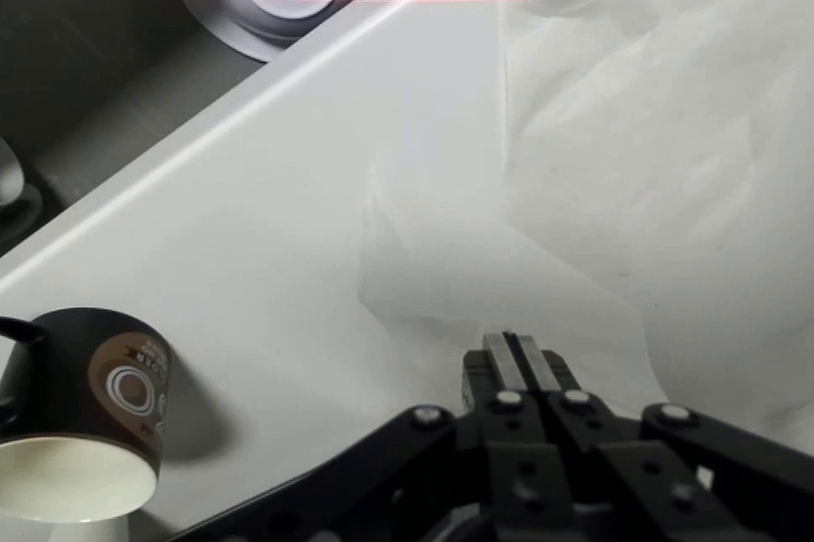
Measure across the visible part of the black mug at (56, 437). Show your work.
Real span ≈ 11.7 cm
Endpoints: (45, 314), (64, 523)
Span in the image = √((64 − 45)² + (523 − 314)²) = 210 px
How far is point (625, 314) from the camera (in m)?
0.422
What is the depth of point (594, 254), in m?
0.372
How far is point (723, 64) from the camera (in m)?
0.290
